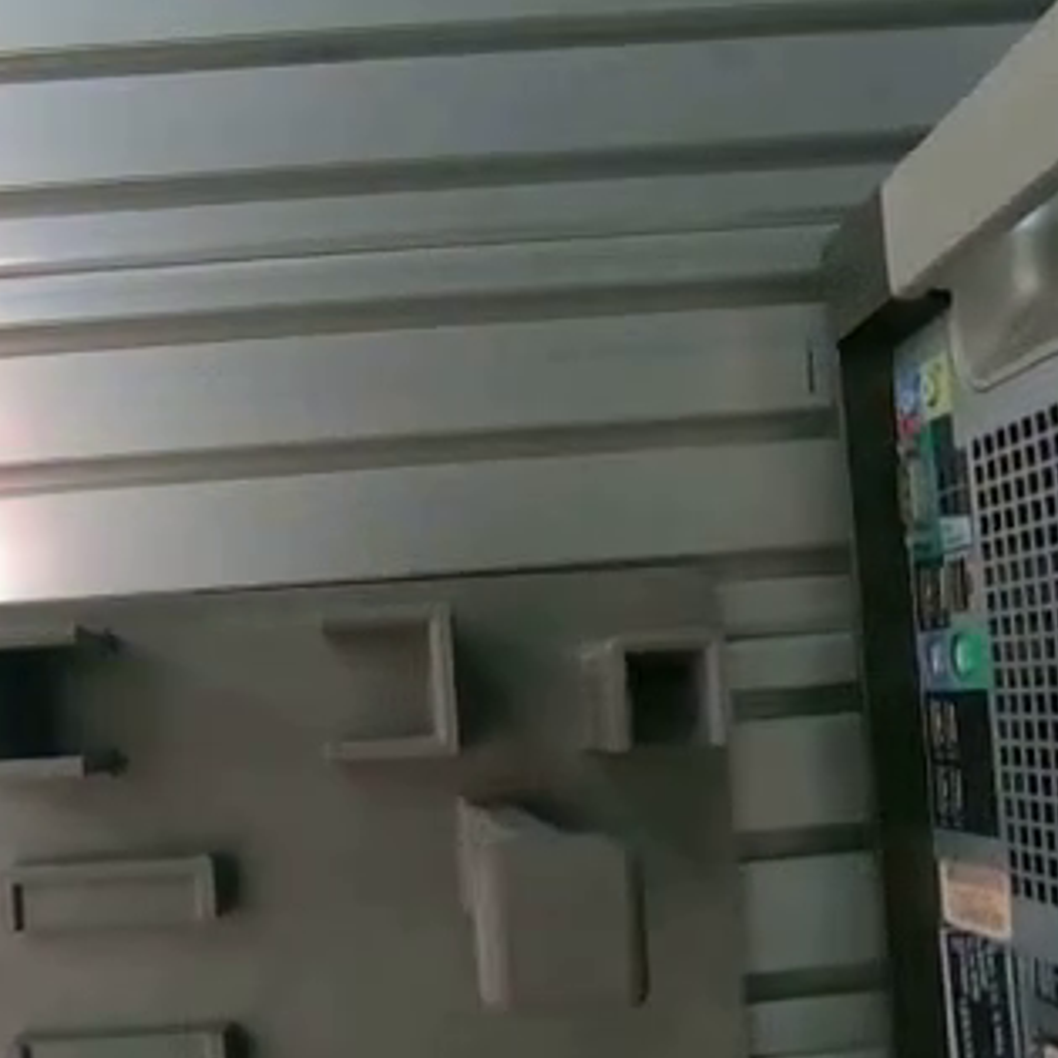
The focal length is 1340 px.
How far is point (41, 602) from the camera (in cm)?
37.0
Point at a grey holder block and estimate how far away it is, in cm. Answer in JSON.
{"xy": [549, 895], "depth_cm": 23.0}
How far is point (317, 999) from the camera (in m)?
0.363
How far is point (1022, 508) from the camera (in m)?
0.303
